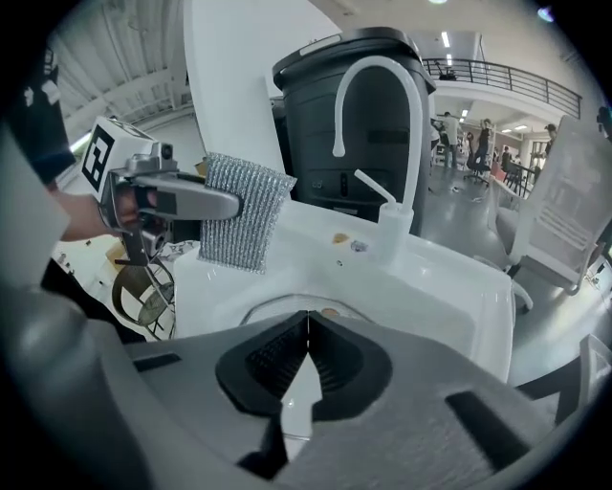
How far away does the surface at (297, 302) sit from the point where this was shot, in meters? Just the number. 0.352
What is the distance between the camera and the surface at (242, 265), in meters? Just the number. 0.159
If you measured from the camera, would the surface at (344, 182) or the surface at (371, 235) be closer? surface at (371, 235)
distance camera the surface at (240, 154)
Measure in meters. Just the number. 0.434
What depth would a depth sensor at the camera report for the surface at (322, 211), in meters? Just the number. 0.452
